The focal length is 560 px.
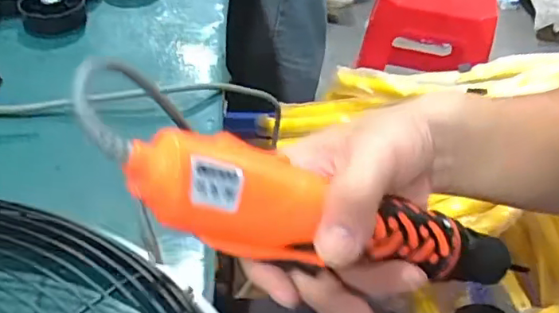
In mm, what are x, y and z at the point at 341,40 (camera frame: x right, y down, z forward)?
(238, -450, 2156)

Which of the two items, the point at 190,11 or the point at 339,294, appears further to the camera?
the point at 190,11

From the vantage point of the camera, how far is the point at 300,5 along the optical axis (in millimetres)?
1164

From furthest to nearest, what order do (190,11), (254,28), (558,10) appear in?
1. (558,10)
2. (254,28)
3. (190,11)

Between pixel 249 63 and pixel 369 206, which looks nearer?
pixel 369 206

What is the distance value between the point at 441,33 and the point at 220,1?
0.811 m

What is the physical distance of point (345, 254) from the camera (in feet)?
0.838

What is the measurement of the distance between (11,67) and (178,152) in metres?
0.370

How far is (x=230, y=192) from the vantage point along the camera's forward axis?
0.250 metres

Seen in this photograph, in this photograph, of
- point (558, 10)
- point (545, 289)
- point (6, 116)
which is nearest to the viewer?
point (6, 116)

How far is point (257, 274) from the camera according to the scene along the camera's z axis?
11.23 inches

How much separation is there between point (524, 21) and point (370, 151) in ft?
7.212

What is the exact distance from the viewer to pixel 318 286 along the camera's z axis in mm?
290

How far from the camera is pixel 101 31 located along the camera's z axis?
601 mm

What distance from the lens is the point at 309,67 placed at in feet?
4.218

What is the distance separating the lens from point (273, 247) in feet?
0.893

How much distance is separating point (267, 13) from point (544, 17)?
1.378 metres

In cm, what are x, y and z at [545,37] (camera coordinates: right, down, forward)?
(99.5, -44.6, 209.4)

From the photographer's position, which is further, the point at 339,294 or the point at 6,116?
the point at 6,116

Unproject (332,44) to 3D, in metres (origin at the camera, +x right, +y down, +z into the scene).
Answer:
(0.201, -0.425, 2.123)

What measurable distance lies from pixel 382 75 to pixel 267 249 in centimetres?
54.5

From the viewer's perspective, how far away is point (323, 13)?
1199 millimetres

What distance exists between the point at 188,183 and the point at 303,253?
0.073 meters
